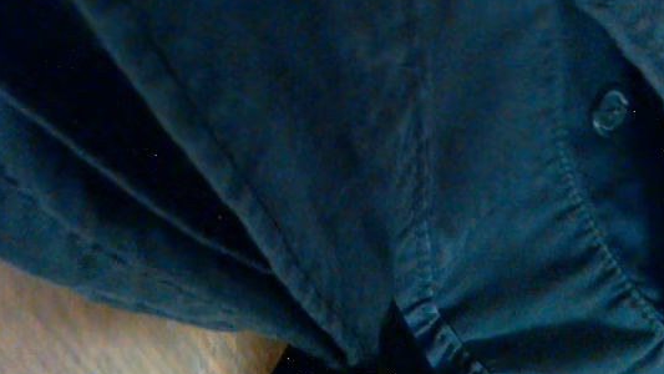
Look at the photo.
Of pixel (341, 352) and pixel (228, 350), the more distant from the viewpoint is pixel (228, 350).
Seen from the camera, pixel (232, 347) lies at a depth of 107 mm.
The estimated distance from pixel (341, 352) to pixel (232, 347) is 38 mm.
